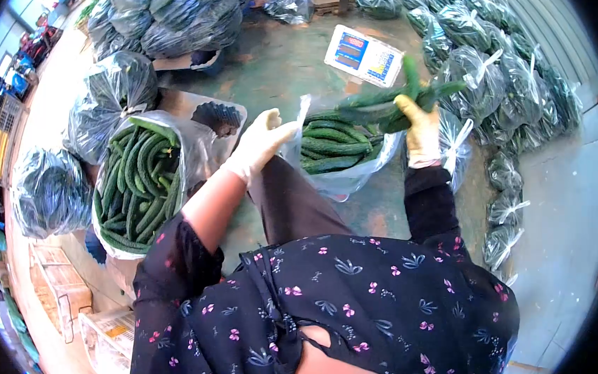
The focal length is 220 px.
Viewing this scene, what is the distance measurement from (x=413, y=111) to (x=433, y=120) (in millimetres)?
46

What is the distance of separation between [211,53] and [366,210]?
102.9cm

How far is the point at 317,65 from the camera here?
0.980 meters

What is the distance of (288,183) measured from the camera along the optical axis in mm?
459

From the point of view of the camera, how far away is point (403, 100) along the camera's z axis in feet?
1.006

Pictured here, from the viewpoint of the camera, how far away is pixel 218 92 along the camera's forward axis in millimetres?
972

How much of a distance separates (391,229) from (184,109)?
102.7 centimetres

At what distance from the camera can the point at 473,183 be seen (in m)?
0.901

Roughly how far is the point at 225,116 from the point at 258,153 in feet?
2.122

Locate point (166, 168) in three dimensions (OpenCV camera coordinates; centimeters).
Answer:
(-50.2, -6.6, 70.9)

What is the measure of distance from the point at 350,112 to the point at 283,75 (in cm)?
73.4

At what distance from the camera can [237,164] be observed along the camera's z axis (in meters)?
0.314

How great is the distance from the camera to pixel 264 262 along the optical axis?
25.2cm

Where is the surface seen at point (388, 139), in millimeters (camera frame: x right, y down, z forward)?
(257, -131, 568)

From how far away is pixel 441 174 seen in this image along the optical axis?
32.0 cm

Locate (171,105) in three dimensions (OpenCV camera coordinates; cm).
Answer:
(-56.9, -36.2, 79.4)

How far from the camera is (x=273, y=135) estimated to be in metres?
0.340
